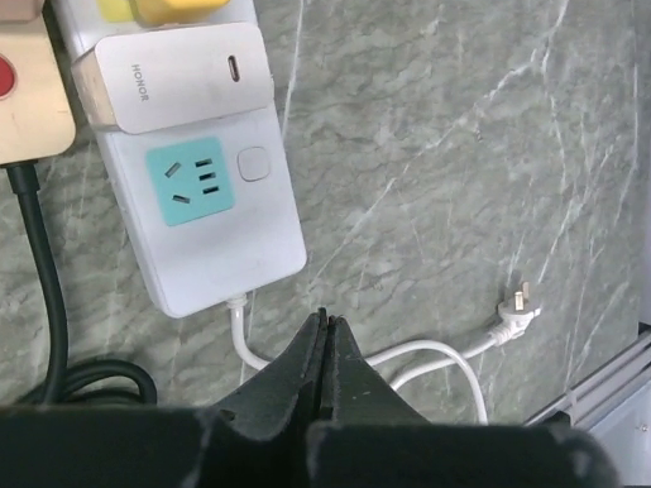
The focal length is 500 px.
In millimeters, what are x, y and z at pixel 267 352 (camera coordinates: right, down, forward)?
(-35, 65, 296)

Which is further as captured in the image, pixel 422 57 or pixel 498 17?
pixel 498 17

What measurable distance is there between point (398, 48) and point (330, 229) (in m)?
0.120

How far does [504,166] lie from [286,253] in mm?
213

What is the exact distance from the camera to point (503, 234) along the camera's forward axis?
39.5 centimetres

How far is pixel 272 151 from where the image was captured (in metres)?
0.244

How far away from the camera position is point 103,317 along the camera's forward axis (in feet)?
0.802

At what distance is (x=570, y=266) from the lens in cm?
45.6

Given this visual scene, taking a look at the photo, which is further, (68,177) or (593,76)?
(593,76)

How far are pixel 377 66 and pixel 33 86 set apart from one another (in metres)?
0.186

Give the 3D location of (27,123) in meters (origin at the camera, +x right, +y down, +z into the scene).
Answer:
(-0.111, -0.045, 0.191)

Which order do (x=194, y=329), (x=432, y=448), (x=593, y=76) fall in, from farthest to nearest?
(x=593, y=76), (x=194, y=329), (x=432, y=448)

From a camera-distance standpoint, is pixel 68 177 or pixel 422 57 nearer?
pixel 68 177

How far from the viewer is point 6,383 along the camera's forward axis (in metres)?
0.227

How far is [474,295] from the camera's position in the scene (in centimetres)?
38.9

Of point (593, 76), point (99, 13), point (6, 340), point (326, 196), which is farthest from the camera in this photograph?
point (593, 76)

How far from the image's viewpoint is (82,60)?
0.173 meters

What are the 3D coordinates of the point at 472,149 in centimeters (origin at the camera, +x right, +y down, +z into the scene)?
(10.7, -6.8, 35.8)

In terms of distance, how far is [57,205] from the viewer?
22.7 centimetres

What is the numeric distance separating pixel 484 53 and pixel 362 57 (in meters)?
0.107

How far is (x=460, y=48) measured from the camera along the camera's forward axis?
0.336 meters

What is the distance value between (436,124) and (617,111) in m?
0.233

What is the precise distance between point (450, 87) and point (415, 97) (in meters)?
0.033
